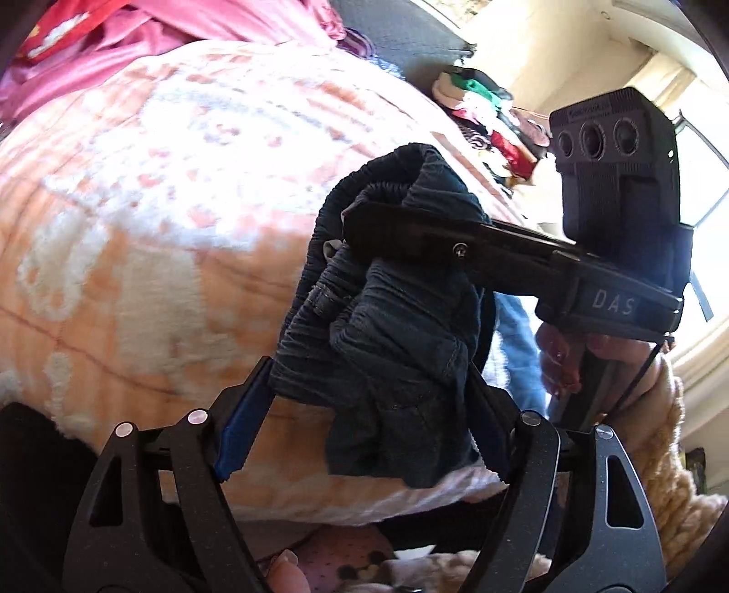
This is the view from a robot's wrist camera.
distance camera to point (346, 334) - 0.094 m
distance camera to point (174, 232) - 0.145 m
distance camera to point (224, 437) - 0.065 m
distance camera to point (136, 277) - 0.121 m
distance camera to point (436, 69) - 1.580 m
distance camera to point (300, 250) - 0.200 m
